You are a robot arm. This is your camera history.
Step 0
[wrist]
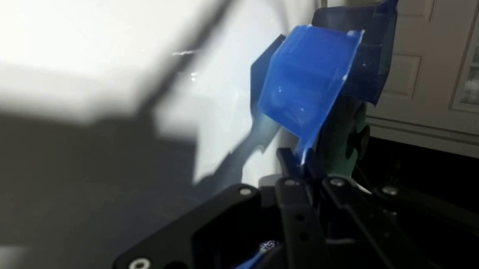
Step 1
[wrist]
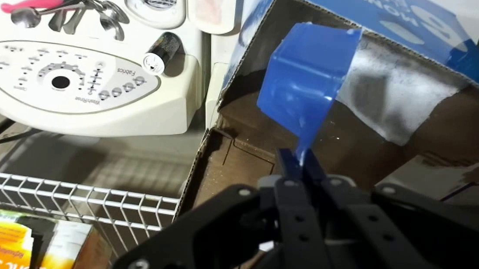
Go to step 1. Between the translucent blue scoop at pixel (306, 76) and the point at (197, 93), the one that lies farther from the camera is the point at (197, 93).
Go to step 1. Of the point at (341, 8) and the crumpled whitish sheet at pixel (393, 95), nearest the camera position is the point at (341, 8).
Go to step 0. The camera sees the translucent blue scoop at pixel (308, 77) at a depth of 6.3 in.
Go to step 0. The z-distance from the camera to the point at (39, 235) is 4.3 in.
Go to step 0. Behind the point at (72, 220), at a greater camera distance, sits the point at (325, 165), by 12.1 in.
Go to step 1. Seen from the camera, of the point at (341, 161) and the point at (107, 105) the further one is the point at (107, 105).
